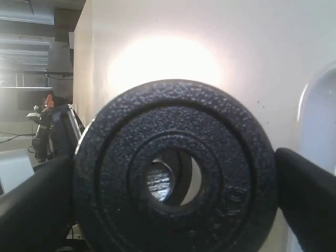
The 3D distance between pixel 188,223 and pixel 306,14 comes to 14.9 centimetres.
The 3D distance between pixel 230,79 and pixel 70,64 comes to 235.9 centimetres.
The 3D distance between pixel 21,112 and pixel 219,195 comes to 403.4 centimetres.
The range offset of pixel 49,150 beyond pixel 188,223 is 137.5 centimetres.
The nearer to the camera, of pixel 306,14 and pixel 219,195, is pixel 219,195.
